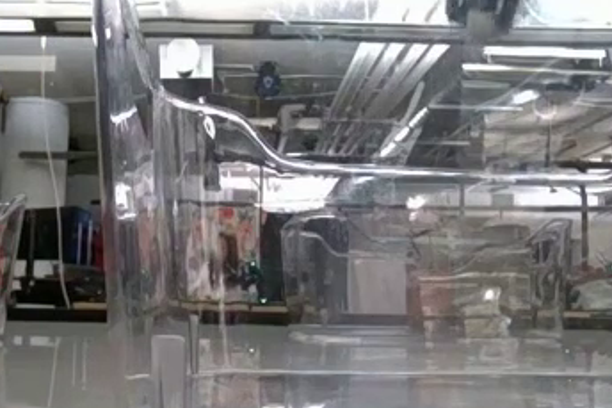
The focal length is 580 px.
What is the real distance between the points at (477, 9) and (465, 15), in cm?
1.3
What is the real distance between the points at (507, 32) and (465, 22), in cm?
3.4
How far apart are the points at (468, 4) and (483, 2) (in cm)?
2.5
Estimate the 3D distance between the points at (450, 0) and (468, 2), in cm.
1.4
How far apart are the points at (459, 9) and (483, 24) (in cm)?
2.5
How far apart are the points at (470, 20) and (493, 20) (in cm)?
1.7
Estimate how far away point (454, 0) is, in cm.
46.4
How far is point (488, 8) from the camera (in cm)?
44.5
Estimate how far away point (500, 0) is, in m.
0.43
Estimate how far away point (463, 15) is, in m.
0.45
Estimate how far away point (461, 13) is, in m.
0.46
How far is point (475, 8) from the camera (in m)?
0.44
